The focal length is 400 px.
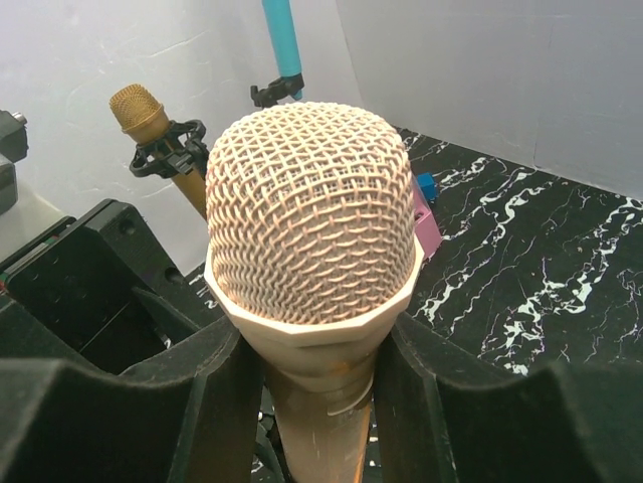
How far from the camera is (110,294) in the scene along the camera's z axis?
181mm

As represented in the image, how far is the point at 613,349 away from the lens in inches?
16.90

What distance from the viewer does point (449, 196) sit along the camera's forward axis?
2.184 ft

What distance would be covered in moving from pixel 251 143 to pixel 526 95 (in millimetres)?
640

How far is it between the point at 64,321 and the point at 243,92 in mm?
631

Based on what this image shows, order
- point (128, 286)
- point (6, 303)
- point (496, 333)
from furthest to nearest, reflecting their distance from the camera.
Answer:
point (496, 333), point (128, 286), point (6, 303)

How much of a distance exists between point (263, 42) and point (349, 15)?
18.9 centimetres

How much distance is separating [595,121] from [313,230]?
623 millimetres

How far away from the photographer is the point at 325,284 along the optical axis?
67 mm

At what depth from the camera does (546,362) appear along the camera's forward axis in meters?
0.44

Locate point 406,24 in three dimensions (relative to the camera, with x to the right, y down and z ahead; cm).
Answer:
(14.5, -37.8, 67.0)

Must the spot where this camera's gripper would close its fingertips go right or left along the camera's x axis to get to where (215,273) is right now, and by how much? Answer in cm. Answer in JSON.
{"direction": "left", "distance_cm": 2.0}

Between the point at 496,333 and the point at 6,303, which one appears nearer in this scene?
the point at 6,303

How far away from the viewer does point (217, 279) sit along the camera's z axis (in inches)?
3.13

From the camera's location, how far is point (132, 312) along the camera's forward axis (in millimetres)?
188

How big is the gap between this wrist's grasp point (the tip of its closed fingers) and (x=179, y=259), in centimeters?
68.8

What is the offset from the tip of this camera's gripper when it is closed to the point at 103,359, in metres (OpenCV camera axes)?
(-0.098, 0.032, 0.029)

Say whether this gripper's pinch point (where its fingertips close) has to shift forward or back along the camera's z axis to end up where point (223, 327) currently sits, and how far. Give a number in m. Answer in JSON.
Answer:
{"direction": "back", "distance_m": 0.048}

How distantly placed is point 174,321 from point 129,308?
0.073 feet

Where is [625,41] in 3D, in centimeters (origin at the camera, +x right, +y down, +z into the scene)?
(35.2, -23.6, 45.2)

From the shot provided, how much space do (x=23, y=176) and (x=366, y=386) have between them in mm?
656

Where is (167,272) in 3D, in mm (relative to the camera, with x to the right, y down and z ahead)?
(-78, 13, 197)

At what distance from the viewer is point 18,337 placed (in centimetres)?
14.8

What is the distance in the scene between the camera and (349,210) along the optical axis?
0.06 metres

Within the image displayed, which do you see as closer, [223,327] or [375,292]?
[375,292]

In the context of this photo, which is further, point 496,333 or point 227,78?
point 227,78

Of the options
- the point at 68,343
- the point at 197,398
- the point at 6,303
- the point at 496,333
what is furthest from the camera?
the point at 496,333
